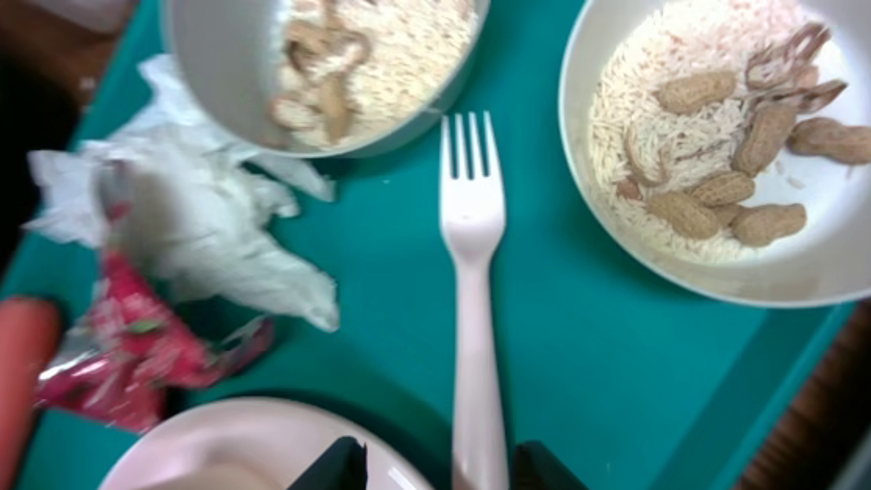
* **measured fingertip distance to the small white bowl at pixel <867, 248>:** 14.5 centimetres
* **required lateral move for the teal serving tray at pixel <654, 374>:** Right
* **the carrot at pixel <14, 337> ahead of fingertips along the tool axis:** 12.4 centimetres
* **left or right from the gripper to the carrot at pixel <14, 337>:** Left
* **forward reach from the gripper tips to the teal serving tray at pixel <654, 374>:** 8.5 centimetres
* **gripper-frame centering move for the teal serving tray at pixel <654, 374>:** Right 8.1 centimetres and down 3.9 centimetres
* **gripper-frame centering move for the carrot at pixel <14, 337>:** Left 19.3 centimetres and down 4.8 centimetres
